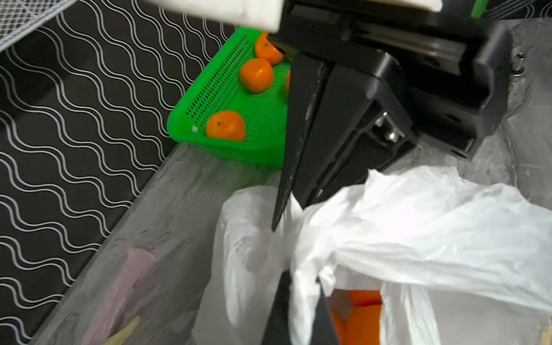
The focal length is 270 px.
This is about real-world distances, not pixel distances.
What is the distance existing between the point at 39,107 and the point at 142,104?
163 millimetres

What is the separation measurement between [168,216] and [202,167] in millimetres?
101

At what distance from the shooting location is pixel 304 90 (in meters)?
0.12

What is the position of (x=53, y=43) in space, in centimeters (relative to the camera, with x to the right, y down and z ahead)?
(-34.8, -19.3, 45.1)

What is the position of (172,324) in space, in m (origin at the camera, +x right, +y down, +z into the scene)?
(-0.134, 0.185, 0.410)

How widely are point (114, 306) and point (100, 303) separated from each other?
0.03 meters

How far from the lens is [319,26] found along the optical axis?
0.375ft

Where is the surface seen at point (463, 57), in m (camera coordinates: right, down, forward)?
(0.061, -0.035, 0.080)

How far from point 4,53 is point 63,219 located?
25.1 cm

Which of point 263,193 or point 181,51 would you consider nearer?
point 263,193

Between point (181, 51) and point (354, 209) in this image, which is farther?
point (181, 51)

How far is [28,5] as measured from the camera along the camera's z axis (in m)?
0.31

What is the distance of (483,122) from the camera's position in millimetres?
93

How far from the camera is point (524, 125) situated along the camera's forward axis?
358 millimetres

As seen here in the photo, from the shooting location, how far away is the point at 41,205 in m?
0.49

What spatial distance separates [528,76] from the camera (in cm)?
39.4

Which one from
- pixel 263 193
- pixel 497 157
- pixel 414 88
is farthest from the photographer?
pixel 497 157

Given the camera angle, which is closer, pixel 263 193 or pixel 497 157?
pixel 263 193

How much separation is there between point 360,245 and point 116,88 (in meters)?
0.58

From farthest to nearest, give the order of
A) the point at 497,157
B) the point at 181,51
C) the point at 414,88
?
the point at 181,51, the point at 497,157, the point at 414,88

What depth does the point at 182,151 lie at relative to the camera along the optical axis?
0.61 m

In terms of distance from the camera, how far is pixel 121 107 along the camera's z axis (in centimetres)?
55.5
